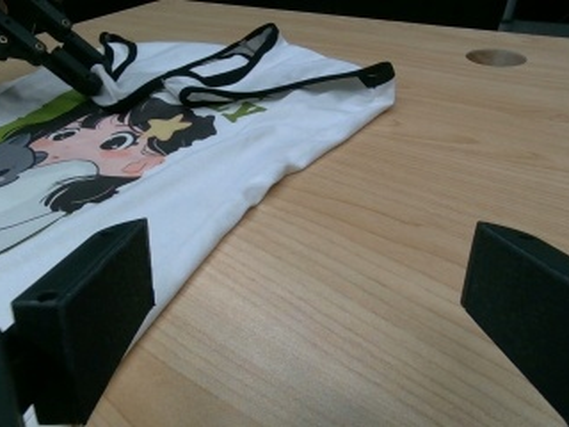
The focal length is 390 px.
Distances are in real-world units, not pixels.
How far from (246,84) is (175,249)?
0.622 ft

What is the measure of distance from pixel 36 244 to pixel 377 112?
22.4 centimetres

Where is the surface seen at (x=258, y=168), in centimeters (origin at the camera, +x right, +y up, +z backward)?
(-1.5, 2.6, -22.3)

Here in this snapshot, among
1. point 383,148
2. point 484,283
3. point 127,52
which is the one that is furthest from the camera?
point 127,52

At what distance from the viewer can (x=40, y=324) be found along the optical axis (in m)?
0.06

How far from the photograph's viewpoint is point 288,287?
0.532 feet

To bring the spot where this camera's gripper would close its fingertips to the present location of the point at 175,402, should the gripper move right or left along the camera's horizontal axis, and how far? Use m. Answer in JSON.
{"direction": "left", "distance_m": 0.041}

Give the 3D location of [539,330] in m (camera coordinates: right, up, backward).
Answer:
(0.049, -0.022, -0.075)

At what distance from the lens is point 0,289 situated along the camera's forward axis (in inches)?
6.48

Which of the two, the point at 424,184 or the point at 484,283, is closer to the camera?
the point at 484,283

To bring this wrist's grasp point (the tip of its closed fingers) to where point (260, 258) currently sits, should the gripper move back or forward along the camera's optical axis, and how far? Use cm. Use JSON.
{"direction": "forward", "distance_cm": 6.3}

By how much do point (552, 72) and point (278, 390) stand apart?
0.35m

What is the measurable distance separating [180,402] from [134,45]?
393mm

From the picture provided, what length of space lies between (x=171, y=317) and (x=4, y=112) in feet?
0.90

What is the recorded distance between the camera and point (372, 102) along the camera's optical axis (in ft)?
0.92

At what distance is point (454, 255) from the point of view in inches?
6.75

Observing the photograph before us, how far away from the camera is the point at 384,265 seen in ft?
0.55

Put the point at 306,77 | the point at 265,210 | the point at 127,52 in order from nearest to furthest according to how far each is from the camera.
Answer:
the point at 265,210 → the point at 306,77 → the point at 127,52

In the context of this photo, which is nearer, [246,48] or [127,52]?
[246,48]

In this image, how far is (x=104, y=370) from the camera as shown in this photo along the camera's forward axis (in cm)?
7.2

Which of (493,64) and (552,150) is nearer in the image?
(552,150)

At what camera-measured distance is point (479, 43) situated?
1.285ft

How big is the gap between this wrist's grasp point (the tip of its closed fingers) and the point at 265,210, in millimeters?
90

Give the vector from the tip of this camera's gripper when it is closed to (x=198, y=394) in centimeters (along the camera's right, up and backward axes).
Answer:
(-3.4, -5.4, -1.5)

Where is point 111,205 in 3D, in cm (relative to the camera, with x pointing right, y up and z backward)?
(-9.4, 0.4, -20.6)

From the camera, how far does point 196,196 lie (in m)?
0.21

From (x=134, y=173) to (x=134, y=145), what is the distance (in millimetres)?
37
